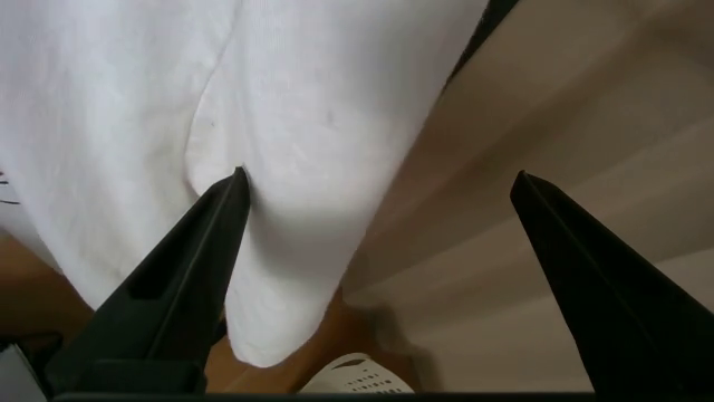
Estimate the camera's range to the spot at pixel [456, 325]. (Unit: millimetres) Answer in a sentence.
Seen from the camera, the spot at pixel [456, 325] lies at a depth of 967 millimetres.
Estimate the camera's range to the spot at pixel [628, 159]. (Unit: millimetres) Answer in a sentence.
Seen from the camera, the spot at pixel [628, 159] lies at a depth of 454 millimetres.
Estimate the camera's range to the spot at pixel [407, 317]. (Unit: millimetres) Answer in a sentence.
Seen from the camera, the spot at pixel [407, 317] lies at a depth of 1101 millimetres.
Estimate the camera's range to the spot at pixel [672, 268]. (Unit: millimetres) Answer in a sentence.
Seen from the camera, the spot at pixel [672, 268] lies at a depth of 491 millimetres.
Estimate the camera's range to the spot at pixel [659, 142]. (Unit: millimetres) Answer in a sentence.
Seen from the camera, the spot at pixel [659, 142] lies at a depth of 425 millimetres.
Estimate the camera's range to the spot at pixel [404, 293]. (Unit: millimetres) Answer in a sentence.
Seen from the camera, the spot at pixel [404, 293] lies at a depth of 1029 millimetres.
